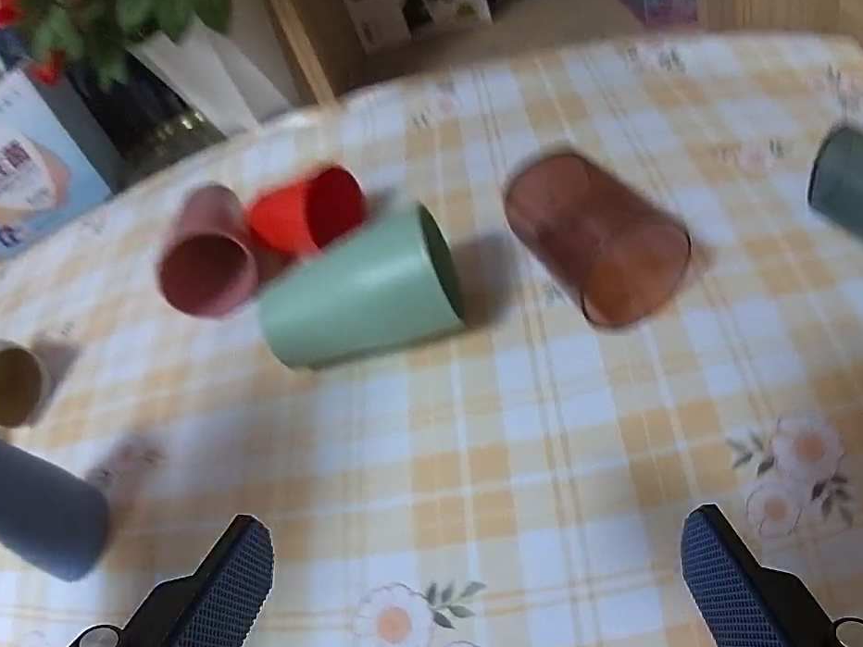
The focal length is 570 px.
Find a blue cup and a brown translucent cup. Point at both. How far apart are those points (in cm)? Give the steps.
Blue cup: pixel (35, 508), depth ≈ 25.5 cm
Brown translucent cup: pixel (606, 244), depth ≈ 25.2 cm
Difference across the image ≈ 34.3 cm
Depth difference = 25.5 - 25.2 = 0.3 cm
Distance = √(difference across the image² + depth difference²) = √(34.3² + 0.3²) = 34.3 cm
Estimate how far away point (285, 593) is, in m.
0.261
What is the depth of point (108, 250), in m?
0.500
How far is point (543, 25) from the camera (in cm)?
59.5
